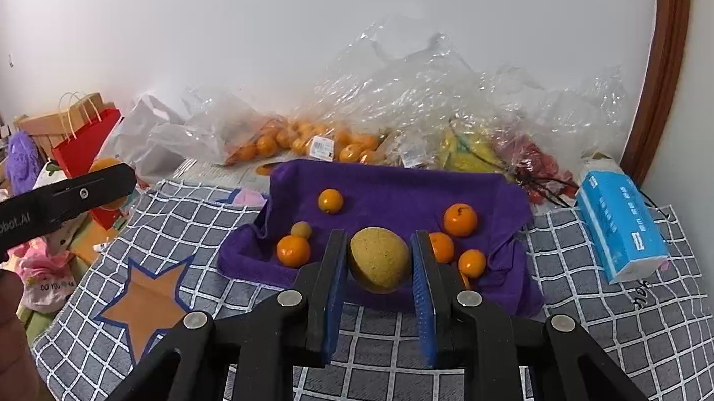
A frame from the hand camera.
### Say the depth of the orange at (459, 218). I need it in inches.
14.6 in.

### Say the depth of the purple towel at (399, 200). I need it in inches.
17.6 in.

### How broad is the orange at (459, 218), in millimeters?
43 mm.

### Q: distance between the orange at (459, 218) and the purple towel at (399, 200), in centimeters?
10.4 cm.

